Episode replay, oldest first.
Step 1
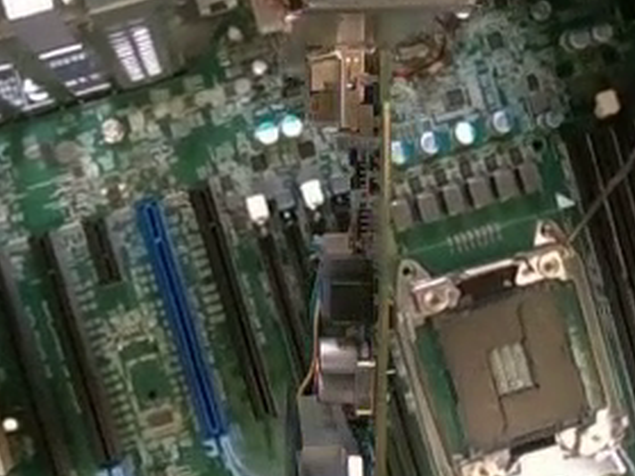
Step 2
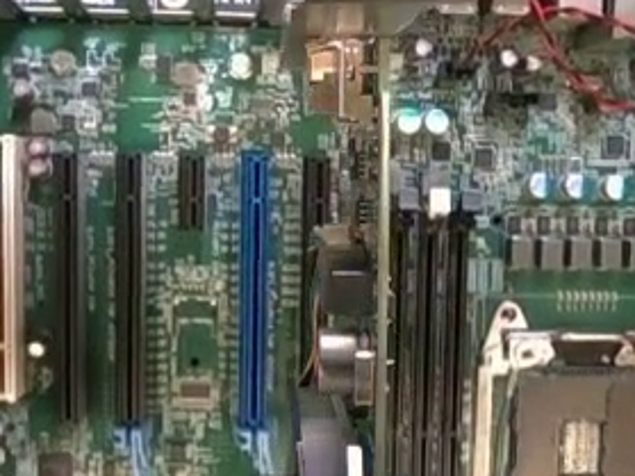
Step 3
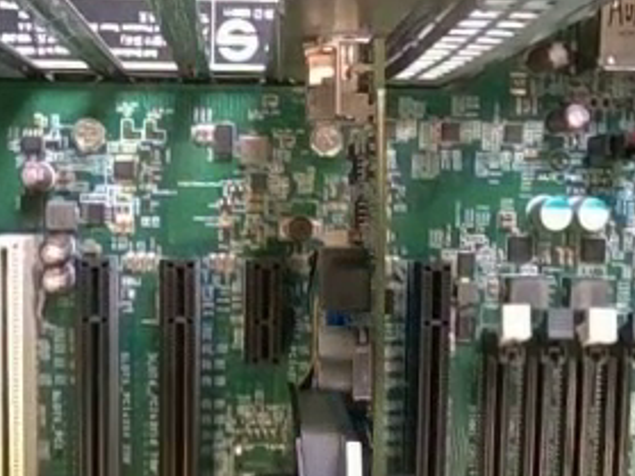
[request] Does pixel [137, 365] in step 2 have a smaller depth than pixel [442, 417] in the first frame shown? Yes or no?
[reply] yes
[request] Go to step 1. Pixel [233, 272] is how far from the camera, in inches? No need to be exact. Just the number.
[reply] 13
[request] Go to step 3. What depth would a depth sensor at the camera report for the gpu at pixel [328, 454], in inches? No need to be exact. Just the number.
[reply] 6
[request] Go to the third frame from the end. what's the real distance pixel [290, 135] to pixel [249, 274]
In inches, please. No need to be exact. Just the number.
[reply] 2
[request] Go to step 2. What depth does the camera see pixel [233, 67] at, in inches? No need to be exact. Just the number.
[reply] 12
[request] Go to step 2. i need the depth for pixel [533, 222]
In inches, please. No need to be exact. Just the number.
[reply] 12
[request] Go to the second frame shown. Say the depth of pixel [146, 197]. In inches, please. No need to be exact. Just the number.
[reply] 12
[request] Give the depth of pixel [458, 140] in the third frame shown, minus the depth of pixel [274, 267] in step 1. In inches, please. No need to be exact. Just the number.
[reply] -4
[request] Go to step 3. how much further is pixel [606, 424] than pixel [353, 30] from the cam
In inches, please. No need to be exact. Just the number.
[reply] 3
